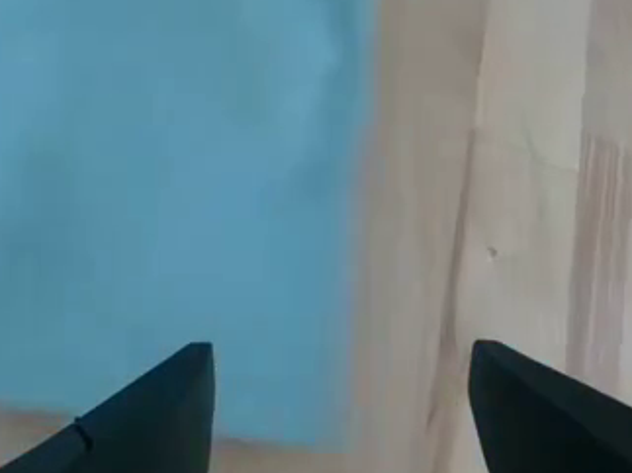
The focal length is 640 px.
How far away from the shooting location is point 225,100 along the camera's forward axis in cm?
17.9

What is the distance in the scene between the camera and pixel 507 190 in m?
0.214

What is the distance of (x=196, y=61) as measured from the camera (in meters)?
0.178

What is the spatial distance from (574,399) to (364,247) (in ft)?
0.348

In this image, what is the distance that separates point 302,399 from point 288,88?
0.090 m

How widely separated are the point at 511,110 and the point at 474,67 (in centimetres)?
2.0

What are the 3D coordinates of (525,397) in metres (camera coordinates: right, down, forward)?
(0.028, 0.022, 0.086)

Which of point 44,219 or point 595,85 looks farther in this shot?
point 595,85

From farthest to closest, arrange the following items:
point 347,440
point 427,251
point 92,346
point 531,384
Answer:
point 427,251 → point 347,440 → point 92,346 → point 531,384

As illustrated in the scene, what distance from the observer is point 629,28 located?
0.874 ft

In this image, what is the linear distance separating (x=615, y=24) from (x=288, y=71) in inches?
6.02

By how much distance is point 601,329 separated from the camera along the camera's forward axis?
0.704 feet

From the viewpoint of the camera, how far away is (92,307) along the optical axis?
14.8 centimetres

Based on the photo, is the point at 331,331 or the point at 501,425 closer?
the point at 501,425

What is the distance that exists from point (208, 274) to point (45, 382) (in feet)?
0.153

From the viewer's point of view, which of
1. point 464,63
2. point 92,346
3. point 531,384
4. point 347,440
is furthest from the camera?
point 464,63

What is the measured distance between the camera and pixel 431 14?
222 mm

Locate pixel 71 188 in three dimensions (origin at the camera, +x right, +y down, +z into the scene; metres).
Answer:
(-0.060, -0.012, 0.154)

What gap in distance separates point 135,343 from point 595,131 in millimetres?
185

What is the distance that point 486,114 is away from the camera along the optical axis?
0.219m

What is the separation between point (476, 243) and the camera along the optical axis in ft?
0.662

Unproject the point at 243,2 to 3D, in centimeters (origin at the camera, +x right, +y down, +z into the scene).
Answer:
(-2.2, -7.0, 19.1)

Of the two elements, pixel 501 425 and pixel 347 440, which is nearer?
pixel 501 425
